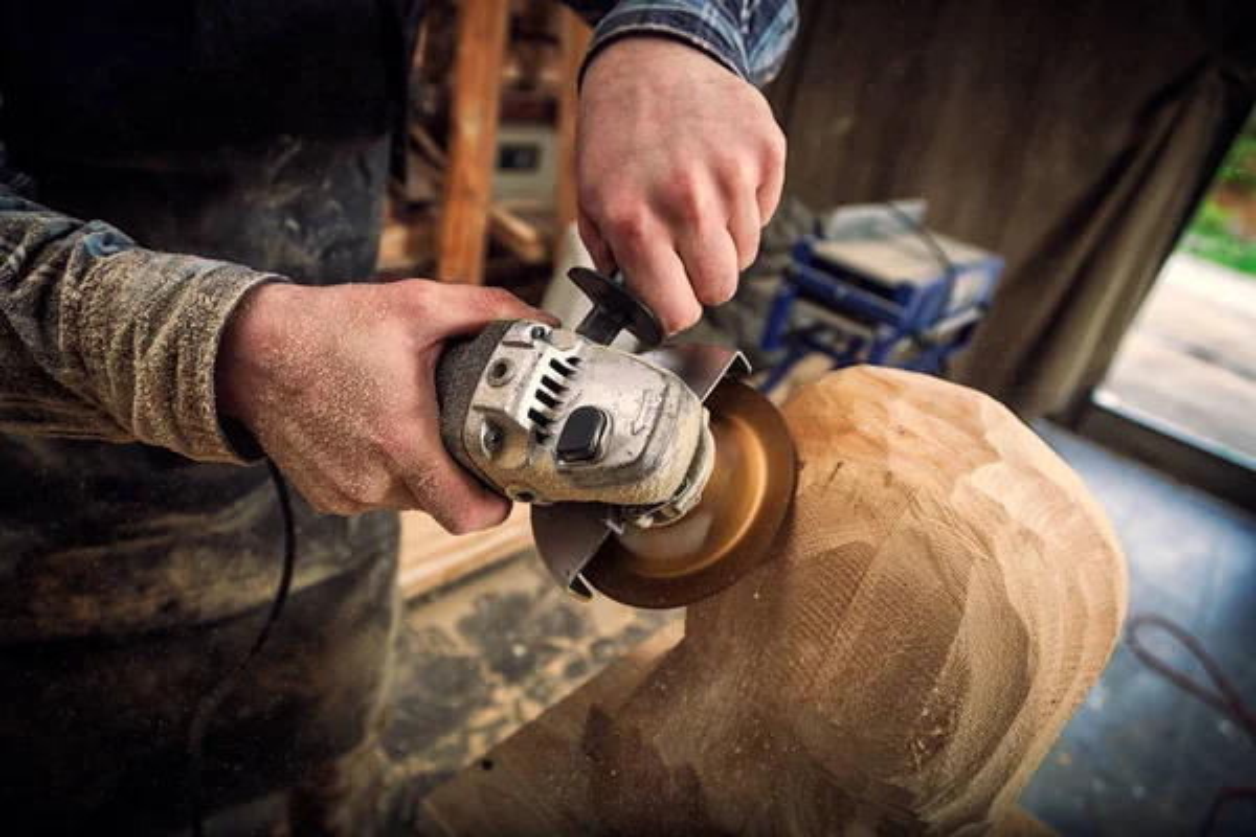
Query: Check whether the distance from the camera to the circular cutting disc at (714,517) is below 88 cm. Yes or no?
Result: Yes
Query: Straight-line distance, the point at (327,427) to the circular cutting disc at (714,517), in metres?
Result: 0.185 m
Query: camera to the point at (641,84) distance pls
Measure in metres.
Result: 0.464 m
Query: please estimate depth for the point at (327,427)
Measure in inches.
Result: 15.3 in
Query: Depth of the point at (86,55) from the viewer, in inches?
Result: 18.1 in
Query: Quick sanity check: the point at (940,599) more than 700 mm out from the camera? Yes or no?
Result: No
